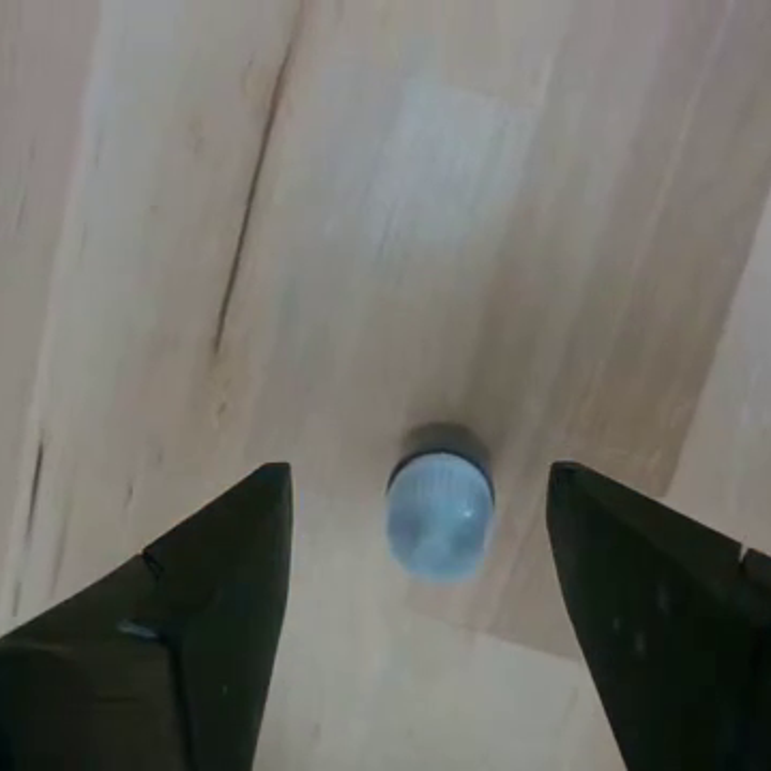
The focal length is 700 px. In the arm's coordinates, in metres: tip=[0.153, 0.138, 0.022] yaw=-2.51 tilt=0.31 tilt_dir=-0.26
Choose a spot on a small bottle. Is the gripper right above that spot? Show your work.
Small bottle: pixel (442, 502)
Going straight down, the gripper lands at: (437, 504)
Gap right in the picture ≈ 0.001 m
Gap up in the picture ≈ 0.002 m
Picture right, in the arm's axes = (cos(yaw), sin(yaw)) = (cos(-2.51), sin(-2.51)) = (-0.807, -0.590)
Picture up, in the arm's axes = (-sin(yaw), cos(yaw)) = (0.590, -0.807)
Move = gap right * picture right + gap up * picture up = 0.001 * (-0.807, -0.590) + 0.002 * (0.590, -0.807) = (0.000, -0.002) m
New position = tip + move = (0.153, 0.138) + (0.000, -0.002) = (0.153, 0.136) m
Distance to move = sqrt(0.000^2 + (-0.002)^2) = 0.002 m
Lined up (within 0.02 m)? 0.002 < 0.02, so yes
